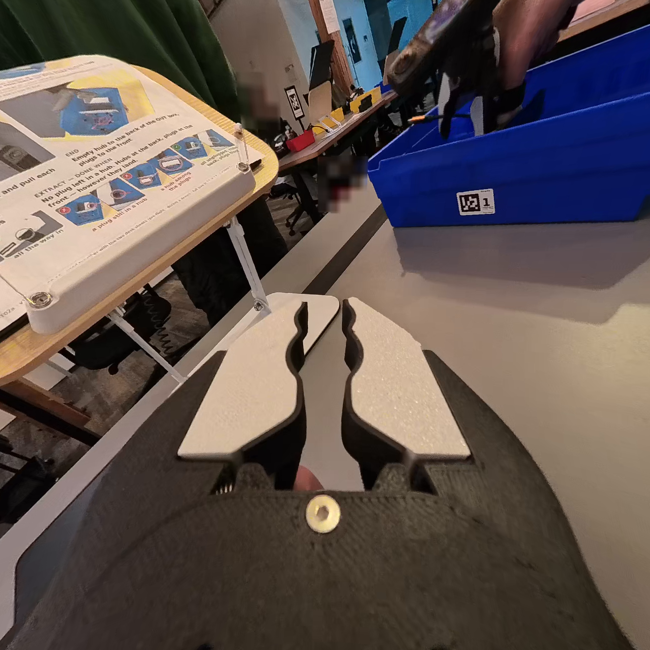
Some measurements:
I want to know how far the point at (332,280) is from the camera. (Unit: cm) About 39.8 cm.
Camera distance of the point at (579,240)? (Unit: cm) Close to 25.4 cm.
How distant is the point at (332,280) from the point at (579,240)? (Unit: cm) Around 26.8 cm.
